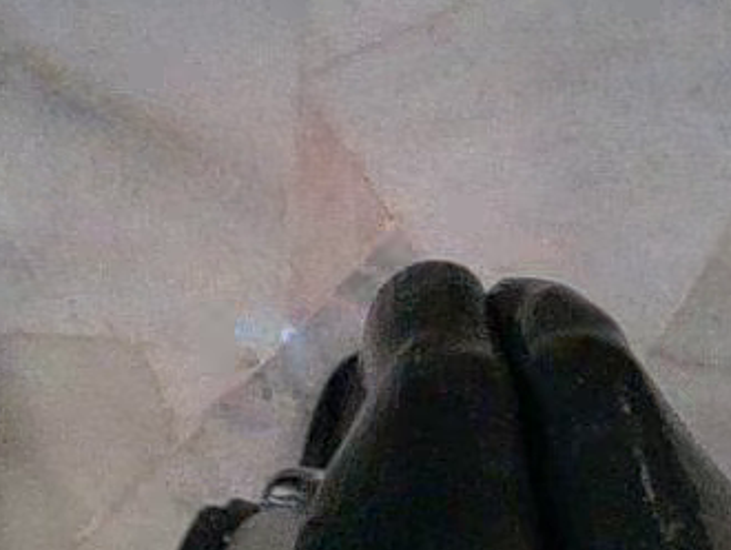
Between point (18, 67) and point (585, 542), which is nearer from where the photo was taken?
point (585, 542)

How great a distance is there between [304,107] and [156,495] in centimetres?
29.4

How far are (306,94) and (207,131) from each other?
0.248 feet

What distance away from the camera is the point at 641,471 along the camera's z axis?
0.062m

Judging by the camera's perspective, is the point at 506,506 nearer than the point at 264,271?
Yes

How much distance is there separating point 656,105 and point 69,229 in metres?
0.423

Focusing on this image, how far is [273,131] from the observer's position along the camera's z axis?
24.80 inches

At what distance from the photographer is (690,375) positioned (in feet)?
2.053

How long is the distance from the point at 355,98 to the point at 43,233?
0.242 metres

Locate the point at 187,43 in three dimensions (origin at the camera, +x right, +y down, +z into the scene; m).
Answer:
(-0.128, -0.165, 0.630)

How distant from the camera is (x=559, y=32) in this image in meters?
0.621

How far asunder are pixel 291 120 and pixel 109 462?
0.274 metres

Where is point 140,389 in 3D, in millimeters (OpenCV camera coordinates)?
(-160, 80, 634)

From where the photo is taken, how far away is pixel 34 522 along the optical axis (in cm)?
63.8

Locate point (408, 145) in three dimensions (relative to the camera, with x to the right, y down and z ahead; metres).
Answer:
(0.029, -0.092, 0.627)

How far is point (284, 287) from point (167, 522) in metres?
0.186

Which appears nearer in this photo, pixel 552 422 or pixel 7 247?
pixel 552 422

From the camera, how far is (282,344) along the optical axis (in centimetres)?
63.3

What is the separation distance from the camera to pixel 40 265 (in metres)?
0.635

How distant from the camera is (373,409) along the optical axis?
69 millimetres

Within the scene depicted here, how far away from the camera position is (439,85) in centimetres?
62.5
